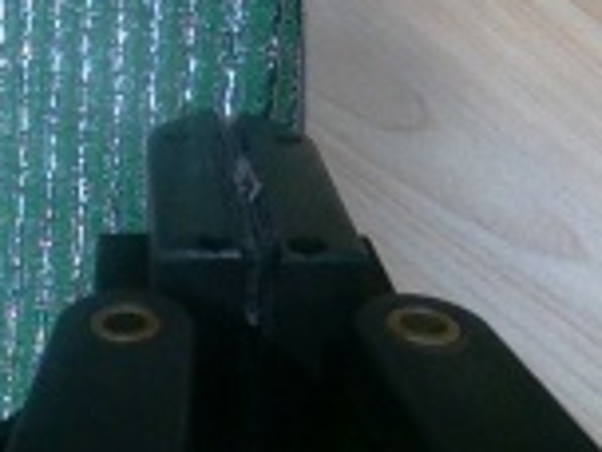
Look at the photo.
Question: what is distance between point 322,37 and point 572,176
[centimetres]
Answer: 7.2cm or so.

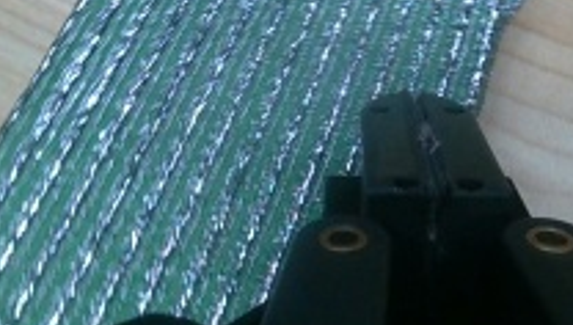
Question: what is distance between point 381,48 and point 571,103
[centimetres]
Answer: 4.6cm or so.

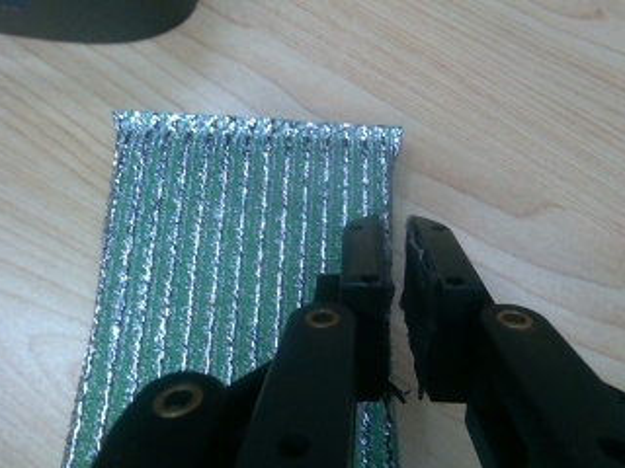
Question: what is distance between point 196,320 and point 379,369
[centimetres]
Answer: 6.2cm or so.

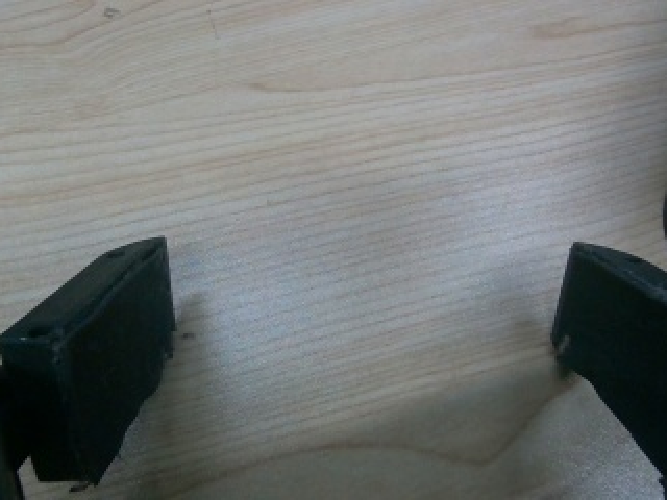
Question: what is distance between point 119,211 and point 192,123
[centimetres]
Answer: 3.3cm or so.

